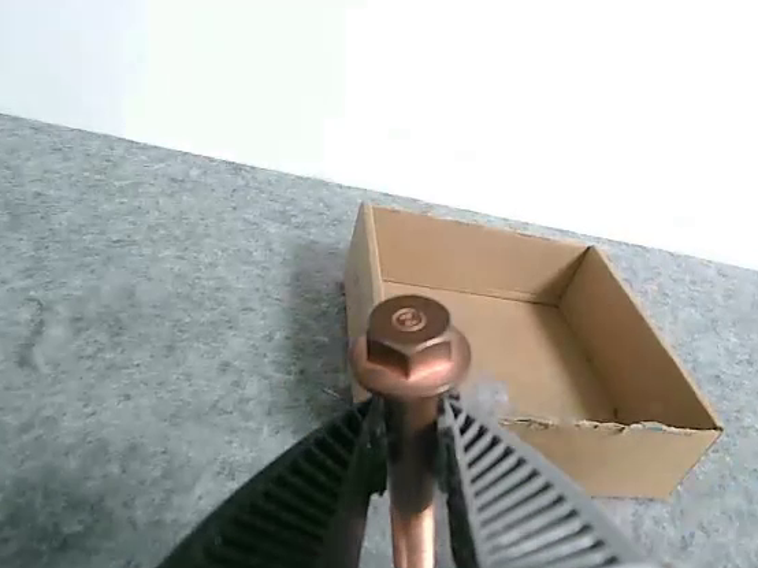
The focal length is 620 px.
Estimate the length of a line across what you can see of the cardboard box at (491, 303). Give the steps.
Real span ≈ 20.4 cm
Edges: (357, 217), (709, 445)
Span in the image = √((709 - 357)² + (445 - 217)²) = 419 px
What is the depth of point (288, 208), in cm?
41.3
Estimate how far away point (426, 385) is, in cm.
11.4
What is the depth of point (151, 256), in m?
0.332
